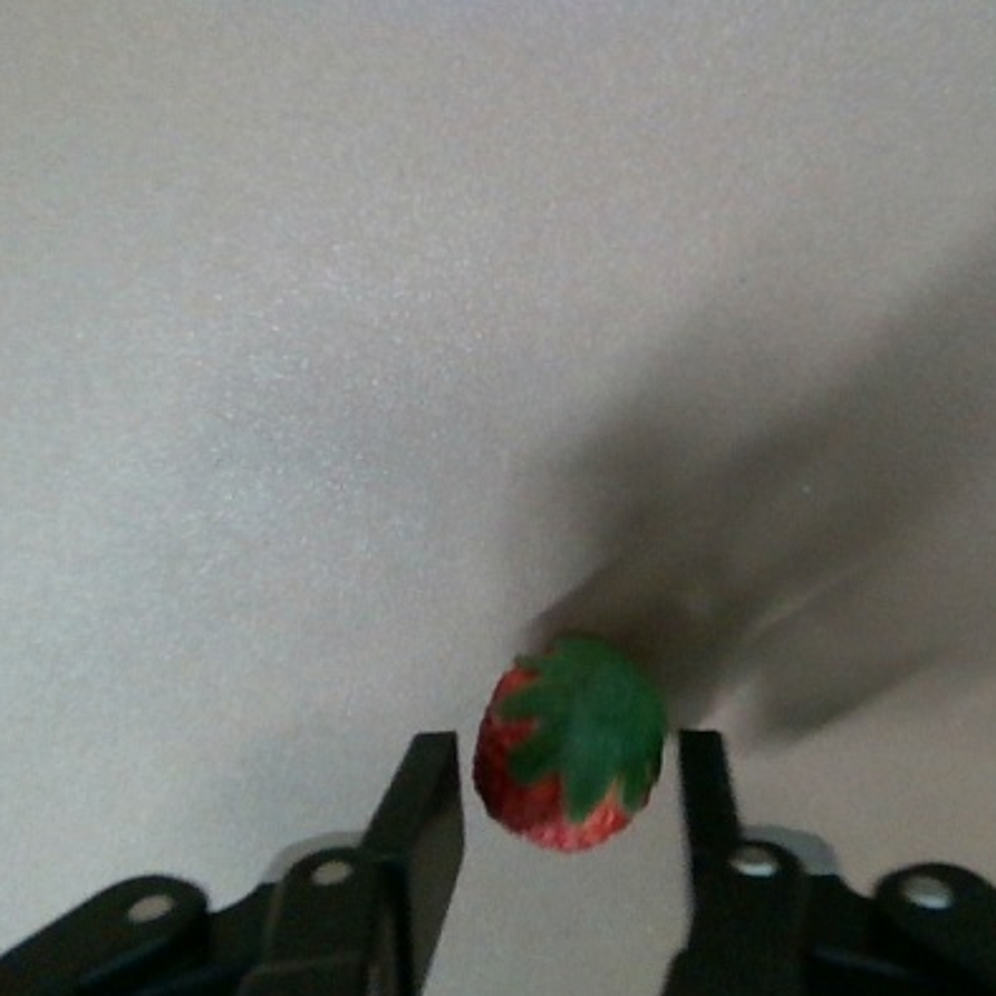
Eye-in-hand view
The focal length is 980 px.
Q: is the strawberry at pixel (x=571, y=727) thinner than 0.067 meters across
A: Yes
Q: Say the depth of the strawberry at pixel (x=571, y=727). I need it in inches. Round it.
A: Roughly 6 inches
